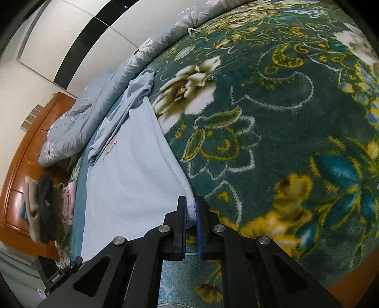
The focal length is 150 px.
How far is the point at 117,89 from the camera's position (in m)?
0.533

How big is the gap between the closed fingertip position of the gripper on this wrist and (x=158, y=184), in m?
0.043

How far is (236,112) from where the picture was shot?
0.407 feet

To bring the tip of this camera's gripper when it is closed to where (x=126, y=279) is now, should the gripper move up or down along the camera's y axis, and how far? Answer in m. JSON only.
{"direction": "down", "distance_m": 0.018}

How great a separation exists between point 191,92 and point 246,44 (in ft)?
0.396

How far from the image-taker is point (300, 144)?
0.264 ft

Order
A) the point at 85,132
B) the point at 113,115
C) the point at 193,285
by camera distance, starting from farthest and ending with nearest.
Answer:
the point at 85,132, the point at 113,115, the point at 193,285

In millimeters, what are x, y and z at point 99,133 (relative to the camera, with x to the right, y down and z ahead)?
(-340, -114, 469)

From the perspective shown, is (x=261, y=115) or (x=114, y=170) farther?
(x=114, y=170)

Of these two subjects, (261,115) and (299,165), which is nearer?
(299,165)

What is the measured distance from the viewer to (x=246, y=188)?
0.325 feet

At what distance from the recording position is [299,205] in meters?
0.070

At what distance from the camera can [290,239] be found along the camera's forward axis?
0.067 metres

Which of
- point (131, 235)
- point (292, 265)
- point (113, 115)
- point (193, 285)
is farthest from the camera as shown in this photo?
point (113, 115)

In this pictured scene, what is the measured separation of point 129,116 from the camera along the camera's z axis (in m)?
0.312

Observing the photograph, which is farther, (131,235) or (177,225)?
(131,235)

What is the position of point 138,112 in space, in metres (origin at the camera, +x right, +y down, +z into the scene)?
(-0.100, -0.101, 0.269)

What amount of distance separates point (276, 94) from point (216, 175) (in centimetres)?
9.2

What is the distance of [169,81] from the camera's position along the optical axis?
253 millimetres

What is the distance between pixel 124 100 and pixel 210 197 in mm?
421

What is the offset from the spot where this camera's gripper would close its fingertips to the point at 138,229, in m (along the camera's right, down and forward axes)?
(-0.059, 0.039, 0.019)

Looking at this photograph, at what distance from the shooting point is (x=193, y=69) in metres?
0.215

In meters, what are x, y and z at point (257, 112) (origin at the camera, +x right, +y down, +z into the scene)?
(0.059, -0.044, 0.110)

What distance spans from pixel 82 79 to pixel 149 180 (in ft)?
6.498

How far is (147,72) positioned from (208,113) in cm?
29.6

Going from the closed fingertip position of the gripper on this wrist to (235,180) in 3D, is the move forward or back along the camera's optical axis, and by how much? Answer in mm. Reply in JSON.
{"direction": "back", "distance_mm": 22}

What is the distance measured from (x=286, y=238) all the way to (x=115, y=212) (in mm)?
218
